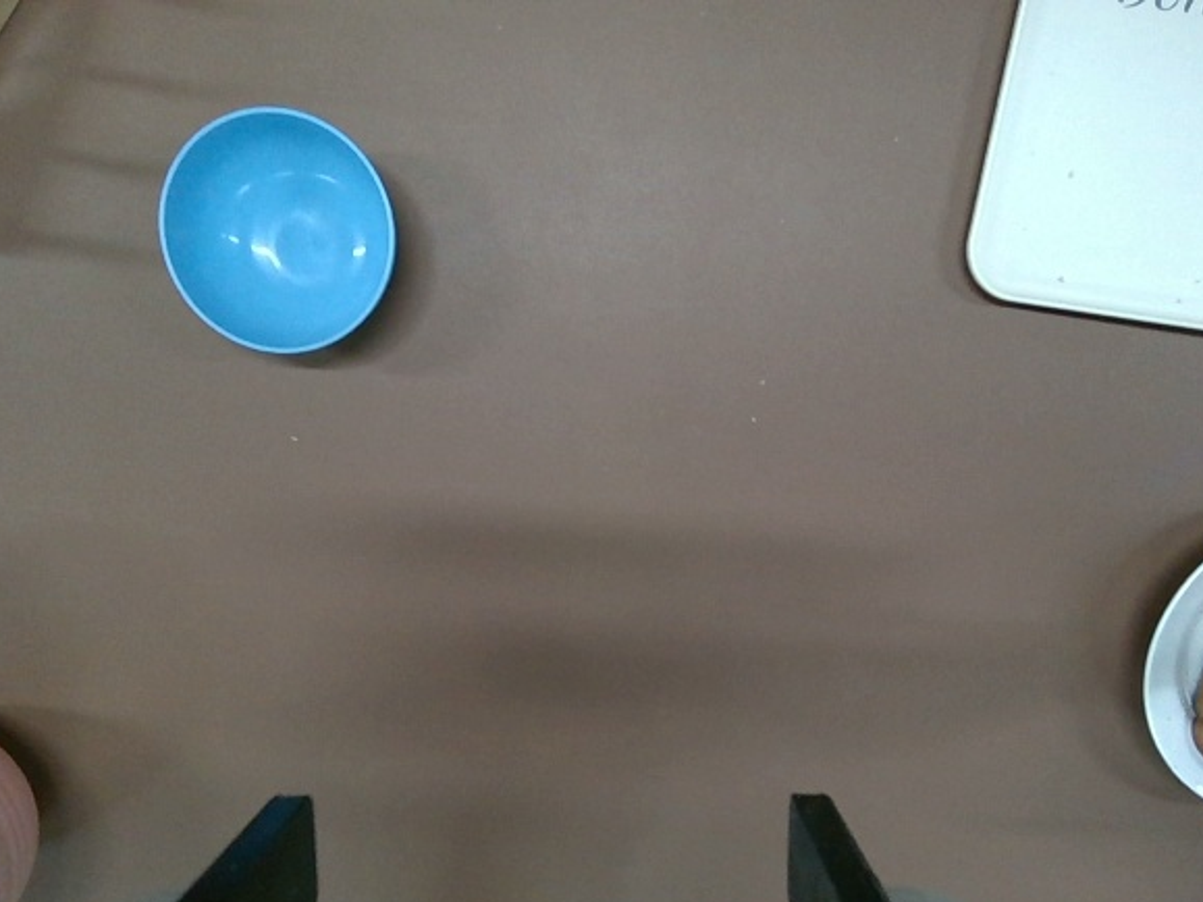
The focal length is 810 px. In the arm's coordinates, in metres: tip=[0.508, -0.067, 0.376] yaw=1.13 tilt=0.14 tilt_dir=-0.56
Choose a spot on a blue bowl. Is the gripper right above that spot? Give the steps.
Blue bowl: pixel (277, 223)
Spot straight below the gripper: (597, 471)
Gap right in the image ≈ -0.193 m
Gap up in the image ≈ 0.161 m
Image right, in the arm's axes = (cos(yaw), sin(yaw)) = (cos(1.13), sin(1.13)) = (0.427, 0.904)
Image up, in the arm's axes = (-sin(yaw), cos(yaw)) = (-0.904, 0.427)
Move = gap right × image right + gap up × image up = -0.193 × (0.427, 0.904) + 0.161 × (-0.904, 0.427) = (-0.228, -0.106) m
New position = tip + move = (0.508, -0.067) + (-0.228, -0.106) = (0.280, -0.173) m
Distance to move = √((-0.228)² + (-0.106)²) = 0.251 m
Lined up (within 0.02 m)? 0.251 ≥ 0.02, so no
